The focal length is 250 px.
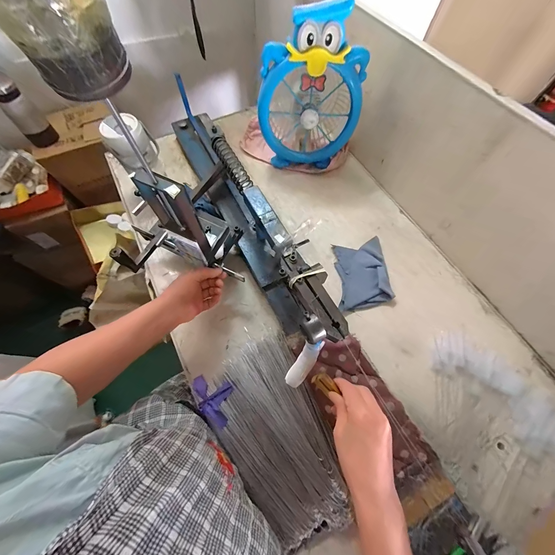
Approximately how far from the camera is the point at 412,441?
1.183 ft

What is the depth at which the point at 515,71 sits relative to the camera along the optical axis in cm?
161.2

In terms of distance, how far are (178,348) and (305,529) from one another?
33.9cm

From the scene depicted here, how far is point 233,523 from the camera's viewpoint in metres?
0.228

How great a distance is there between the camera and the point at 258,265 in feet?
1.612

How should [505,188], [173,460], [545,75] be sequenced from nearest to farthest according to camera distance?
[173,460] < [505,188] < [545,75]

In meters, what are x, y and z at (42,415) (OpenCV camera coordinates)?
(-0.208, 0.123, 0.218)

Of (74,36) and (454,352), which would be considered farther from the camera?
(454,352)

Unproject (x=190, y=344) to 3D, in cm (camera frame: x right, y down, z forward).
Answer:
(-16.8, 12.9, 47.4)

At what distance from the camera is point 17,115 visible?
28.78 inches

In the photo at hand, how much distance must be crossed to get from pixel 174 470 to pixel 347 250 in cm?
48.2

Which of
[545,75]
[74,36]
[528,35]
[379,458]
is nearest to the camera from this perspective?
[74,36]

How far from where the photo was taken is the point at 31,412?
208 millimetres

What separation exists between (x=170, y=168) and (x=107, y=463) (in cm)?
65.1

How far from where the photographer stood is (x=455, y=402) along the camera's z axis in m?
0.436

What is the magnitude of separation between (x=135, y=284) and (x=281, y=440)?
20.00 inches

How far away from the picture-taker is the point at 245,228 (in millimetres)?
529

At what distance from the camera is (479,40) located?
1391 mm

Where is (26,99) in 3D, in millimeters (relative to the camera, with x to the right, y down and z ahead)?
(-723, -514, 708)

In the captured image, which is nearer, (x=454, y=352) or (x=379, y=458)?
(x=379, y=458)

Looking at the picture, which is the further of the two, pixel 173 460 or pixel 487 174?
pixel 487 174

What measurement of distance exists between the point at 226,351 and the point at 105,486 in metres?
0.300

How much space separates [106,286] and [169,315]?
11.57 inches
